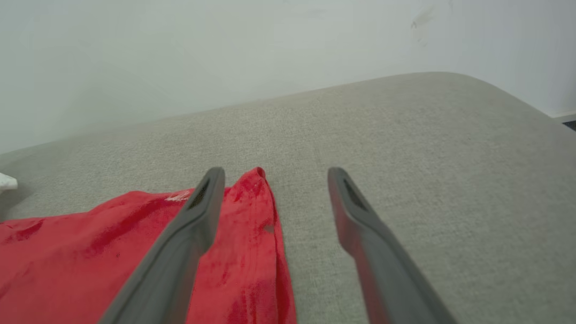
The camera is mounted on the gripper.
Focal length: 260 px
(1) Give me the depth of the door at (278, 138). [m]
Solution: I don't see the door anywhere in the frame.
(2) distance from the point at (365, 84) to the pale wall at (198, 40)? [m]
Solution: 0.329 m
